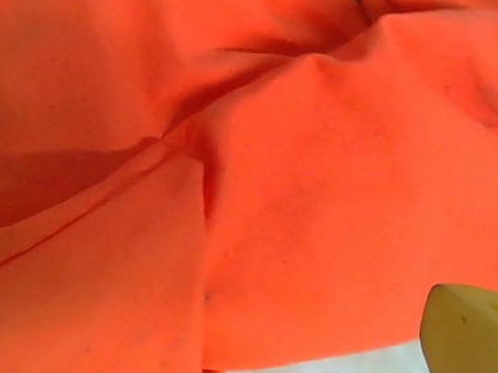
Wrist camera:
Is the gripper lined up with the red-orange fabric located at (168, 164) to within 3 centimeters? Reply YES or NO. NO
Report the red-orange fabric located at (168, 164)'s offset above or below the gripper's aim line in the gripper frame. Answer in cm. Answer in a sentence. The up/down offset of the red-orange fabric located at (168, 164) from the tool axis, in the gripper's own frame, is 4.3 centimeters down.
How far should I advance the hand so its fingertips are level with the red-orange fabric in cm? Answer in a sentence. The forward distance from the fingertips along the tool axis to the red-orange fabric is 12.0 centimeters.
